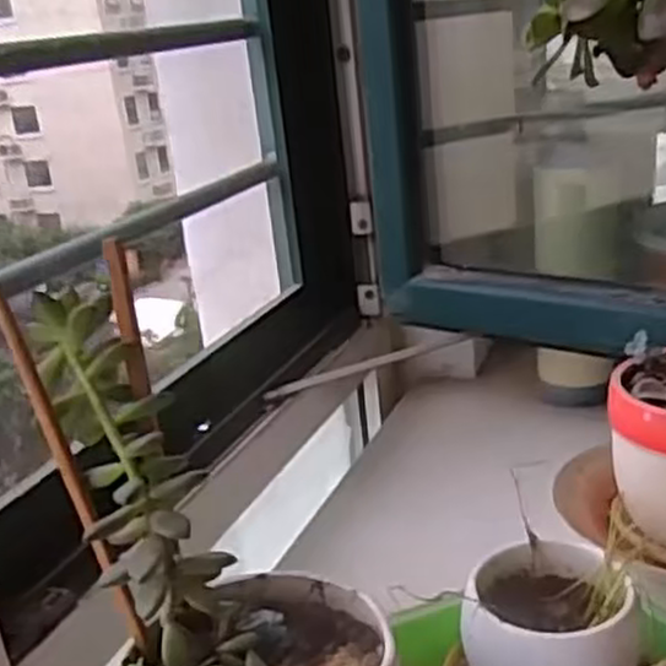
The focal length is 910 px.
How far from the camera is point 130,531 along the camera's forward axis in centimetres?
37.2

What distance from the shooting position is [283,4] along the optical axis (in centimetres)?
83.3

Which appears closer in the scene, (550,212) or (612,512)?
(612,512)

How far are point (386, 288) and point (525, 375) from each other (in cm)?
20.0

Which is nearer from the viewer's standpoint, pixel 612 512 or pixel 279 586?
pixel 279 586

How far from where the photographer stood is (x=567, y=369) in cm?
85.1

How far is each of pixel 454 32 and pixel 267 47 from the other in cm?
16.8

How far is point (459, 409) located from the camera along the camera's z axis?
2.995 ft

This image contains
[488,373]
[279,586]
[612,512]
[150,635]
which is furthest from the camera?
[488,373]

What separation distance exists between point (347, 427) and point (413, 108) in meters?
0.332

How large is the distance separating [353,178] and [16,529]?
0.509 meters

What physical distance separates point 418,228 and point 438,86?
0.128 meters

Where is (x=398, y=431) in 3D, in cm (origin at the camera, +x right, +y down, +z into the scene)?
(6.3, 9.5, 86.7)

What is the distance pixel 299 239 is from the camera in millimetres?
888

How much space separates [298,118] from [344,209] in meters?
0.096

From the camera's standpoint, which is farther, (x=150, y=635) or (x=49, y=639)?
(x=49, y=639)

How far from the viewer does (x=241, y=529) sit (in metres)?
0.795

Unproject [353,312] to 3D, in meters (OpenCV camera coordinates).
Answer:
(0.022, -0.020, 0.922)

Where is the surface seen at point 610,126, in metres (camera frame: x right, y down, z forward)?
(0.271, -0.199, 0.906)

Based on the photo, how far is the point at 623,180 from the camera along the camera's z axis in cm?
93.3

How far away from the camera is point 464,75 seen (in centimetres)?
86.1

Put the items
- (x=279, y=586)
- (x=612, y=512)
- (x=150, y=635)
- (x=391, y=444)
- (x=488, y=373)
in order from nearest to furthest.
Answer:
(x=150, y=635) < (x=279, y=586) < (x=612, y=512) < (x=391, y=444) < (x=488, y=373)

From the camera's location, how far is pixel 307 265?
2.929ft
